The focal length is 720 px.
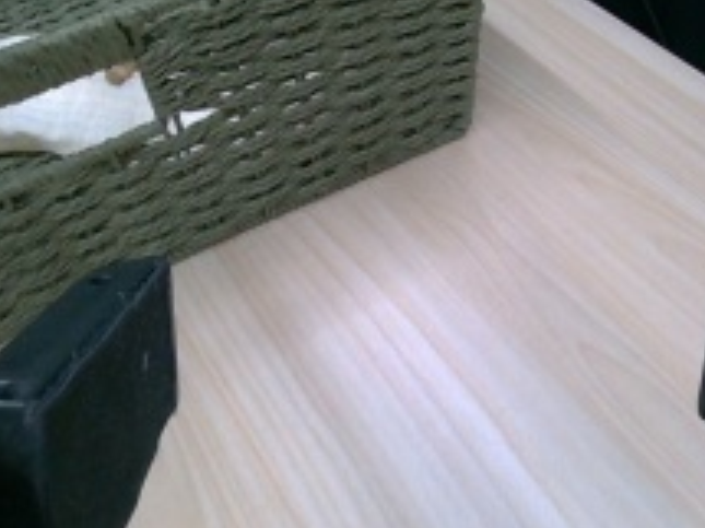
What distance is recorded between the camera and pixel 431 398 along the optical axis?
0.277 metres

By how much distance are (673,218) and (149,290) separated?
0.982ft

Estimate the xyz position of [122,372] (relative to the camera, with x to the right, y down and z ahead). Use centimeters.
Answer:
(-2.5, 1.2, 8.0)

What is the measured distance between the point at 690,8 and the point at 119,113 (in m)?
1.177

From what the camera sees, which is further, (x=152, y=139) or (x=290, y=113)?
(x=290, y=113)

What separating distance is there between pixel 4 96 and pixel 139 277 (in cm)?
17.4

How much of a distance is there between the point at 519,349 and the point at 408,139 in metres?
0.118

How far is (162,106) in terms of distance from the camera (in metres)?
0.263

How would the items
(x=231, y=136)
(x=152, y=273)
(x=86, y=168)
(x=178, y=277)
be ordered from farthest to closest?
(x=178, y=277)
(x=231, y=136)
(x=86, y=168)
(x=152, y=273)

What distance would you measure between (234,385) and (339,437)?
47 millimetres

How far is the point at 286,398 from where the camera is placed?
279mm

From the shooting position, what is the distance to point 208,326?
0.301 m

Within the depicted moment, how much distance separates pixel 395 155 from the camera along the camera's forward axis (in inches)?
13.75

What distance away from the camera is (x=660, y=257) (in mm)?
315

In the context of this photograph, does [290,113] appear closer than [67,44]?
No

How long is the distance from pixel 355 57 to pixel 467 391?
0.143m

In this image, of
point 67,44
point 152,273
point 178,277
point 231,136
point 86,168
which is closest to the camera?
point 152,273

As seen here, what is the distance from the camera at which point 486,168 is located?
351 mm

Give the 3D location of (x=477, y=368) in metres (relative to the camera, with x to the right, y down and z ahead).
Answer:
(0.050, 0.042, 0.284)

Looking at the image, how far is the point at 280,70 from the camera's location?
0.915ft

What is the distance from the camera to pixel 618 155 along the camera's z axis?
1.164ft

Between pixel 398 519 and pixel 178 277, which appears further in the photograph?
pixel 178 277

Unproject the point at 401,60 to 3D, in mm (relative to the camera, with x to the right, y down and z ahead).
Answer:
(22, -89, 309)
